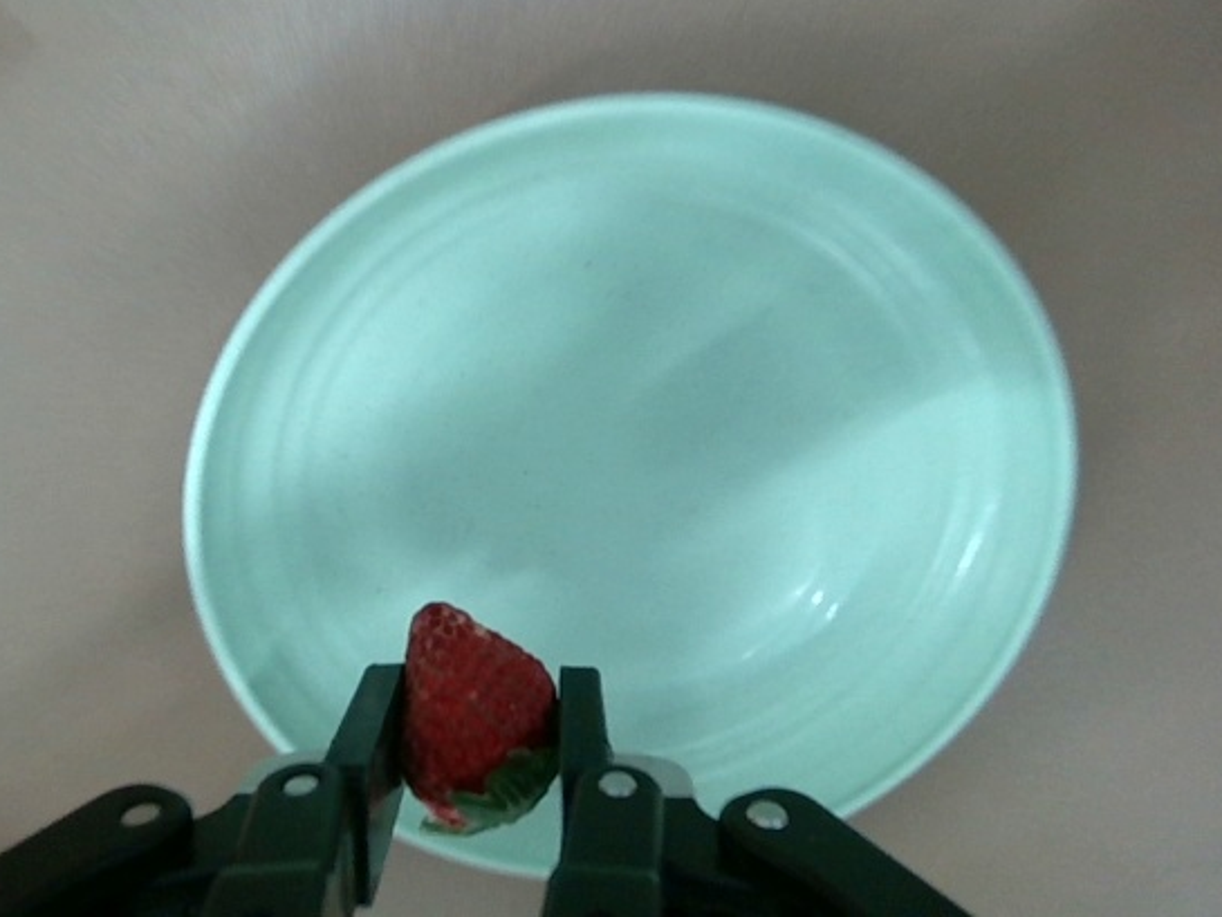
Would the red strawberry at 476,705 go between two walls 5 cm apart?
Yes
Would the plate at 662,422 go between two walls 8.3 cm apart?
No
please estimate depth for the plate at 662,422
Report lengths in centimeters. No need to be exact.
21 cm from the camera.
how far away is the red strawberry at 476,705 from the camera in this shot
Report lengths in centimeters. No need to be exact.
It's about 14 cm away.
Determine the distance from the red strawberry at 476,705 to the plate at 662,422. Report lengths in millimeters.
About 89 mm.
